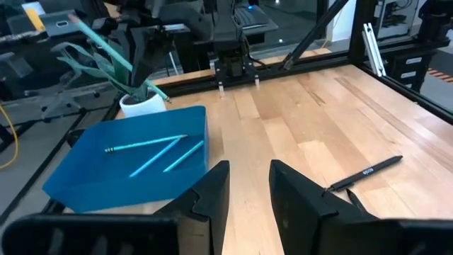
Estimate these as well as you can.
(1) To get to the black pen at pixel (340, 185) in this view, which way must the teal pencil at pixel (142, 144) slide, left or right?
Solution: right
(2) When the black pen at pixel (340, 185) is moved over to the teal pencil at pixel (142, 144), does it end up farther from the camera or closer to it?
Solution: farther
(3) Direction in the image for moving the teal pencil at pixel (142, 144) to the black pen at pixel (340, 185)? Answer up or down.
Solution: down
